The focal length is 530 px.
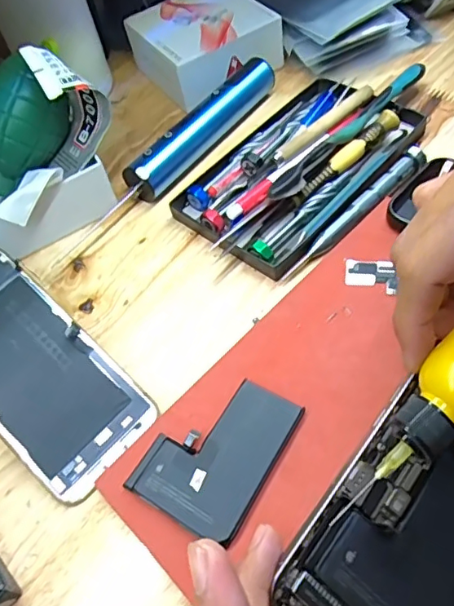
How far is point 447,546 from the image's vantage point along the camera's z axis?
215 millimetres

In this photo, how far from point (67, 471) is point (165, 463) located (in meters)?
0.053

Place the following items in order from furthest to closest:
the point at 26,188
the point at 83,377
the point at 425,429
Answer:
the point at 26,188, the point at 83,377, the point at 425,429

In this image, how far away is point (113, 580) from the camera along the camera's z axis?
0.814ft

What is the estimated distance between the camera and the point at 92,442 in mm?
280

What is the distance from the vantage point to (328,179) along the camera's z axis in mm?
359

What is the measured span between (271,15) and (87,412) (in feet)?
1.142

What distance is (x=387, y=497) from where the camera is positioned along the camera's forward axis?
21.5 centimetres

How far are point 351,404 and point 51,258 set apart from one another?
0.227m

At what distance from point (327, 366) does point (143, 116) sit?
28.3 cm

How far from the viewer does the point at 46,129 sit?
1.196 feet

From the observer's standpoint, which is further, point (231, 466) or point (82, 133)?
point (82, 133)

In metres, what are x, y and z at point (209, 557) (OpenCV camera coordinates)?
(-0.005, 0.070, 0.148)

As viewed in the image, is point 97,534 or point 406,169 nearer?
point 97,534

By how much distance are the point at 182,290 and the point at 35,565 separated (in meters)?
0.169

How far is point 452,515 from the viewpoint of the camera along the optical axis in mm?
220

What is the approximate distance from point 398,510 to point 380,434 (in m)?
0.030

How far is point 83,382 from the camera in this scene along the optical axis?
291 millimetres

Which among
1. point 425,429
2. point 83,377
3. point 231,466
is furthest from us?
point 83,377

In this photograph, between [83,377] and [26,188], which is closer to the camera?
[83,377]

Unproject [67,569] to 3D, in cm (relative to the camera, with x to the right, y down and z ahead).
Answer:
(-7.5, 12.6, 25.5)

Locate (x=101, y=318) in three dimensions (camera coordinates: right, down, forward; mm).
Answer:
(-79, 10, 336)

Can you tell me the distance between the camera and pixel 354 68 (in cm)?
43.8
